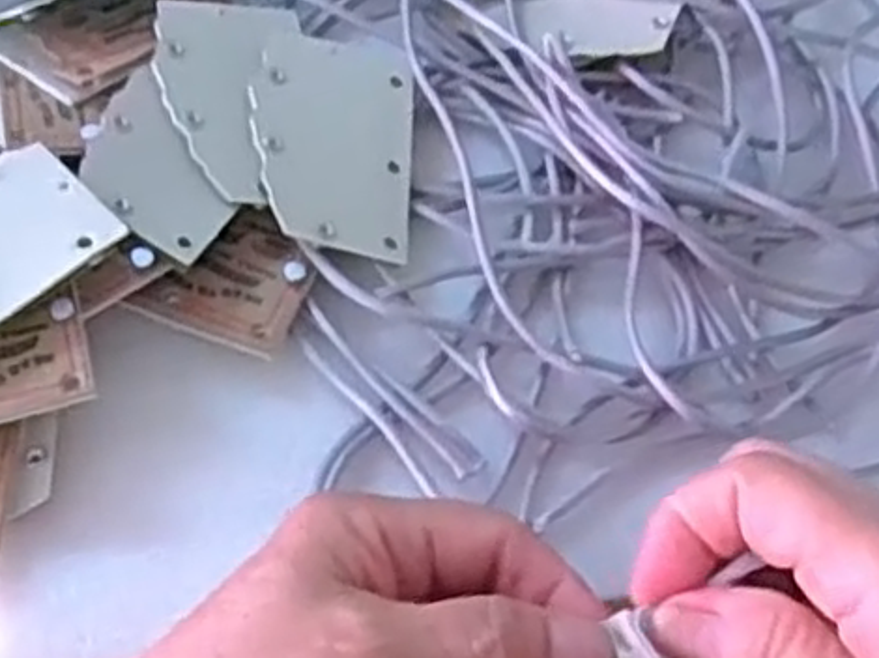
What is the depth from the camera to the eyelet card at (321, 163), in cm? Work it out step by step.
Edges: (329, 40), (329, 247)
Real size across the line of sight ≈ 6.9 cm
Size in the image = 247 - 40 = 207 px
Focal length ≈ 1210 px
Depth = focal length × real size / size in the image = 1210 × 6.9 / 207 = 40.3 cm
